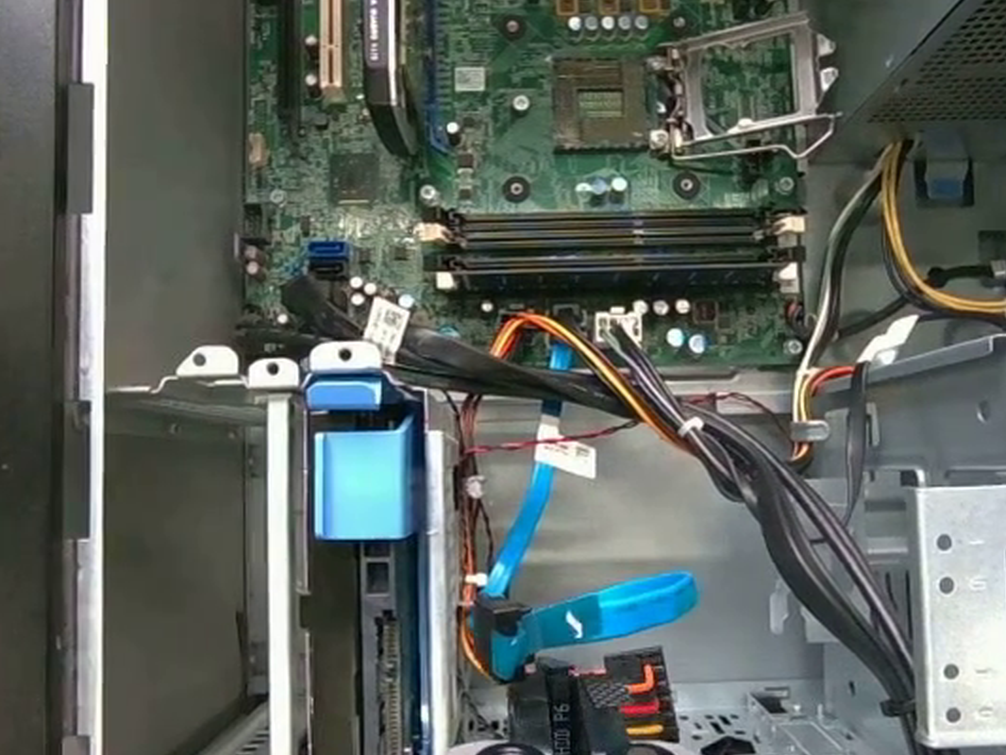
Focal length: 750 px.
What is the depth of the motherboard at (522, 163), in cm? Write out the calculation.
Actual span: about 24.1 cm
Opposite edges: (248, 163), (797, 163)
Span in the image = 797 - 248 = 549 px
Depth = focal length * actual span / span in the image = 750 * 24.1 / 549 = 32.9 cm
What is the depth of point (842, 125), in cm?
30.3
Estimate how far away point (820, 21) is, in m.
0.32
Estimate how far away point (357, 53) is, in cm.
33.5
